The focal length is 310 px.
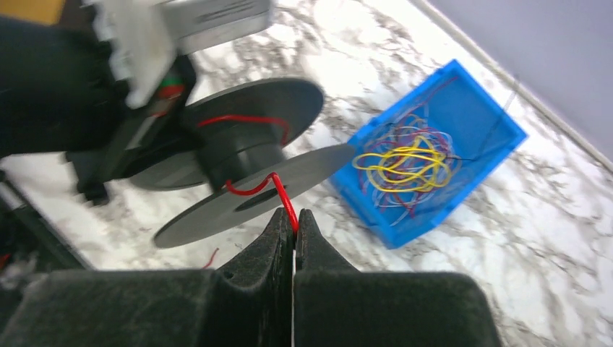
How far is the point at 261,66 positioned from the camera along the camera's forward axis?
52.6 centimetres

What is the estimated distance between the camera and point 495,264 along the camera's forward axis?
1.621ft

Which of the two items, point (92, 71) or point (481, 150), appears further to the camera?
point (481, 150)

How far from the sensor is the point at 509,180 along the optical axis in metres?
0.54

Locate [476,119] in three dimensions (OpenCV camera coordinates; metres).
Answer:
(0.253, -0.084, 0.467)

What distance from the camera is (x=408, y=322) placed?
3.0 centimetres

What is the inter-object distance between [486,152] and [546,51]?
240 millimetres

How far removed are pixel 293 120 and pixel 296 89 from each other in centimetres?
4.8

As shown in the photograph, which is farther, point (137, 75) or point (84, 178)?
point (84, 178)

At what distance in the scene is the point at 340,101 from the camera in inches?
20.90

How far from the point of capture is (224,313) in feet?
0.13

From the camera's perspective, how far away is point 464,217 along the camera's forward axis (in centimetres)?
50.8

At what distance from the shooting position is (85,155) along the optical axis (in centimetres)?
15.6

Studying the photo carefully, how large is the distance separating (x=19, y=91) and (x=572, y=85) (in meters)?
0.73

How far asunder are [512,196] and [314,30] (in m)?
0.45

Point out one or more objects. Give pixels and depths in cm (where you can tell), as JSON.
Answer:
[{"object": "red cable", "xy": [285, 196]}, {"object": "blue bin", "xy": [481, 119], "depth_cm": 46.2}]

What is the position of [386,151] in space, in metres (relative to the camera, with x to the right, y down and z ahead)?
(0.121, -0.037, 0.486)
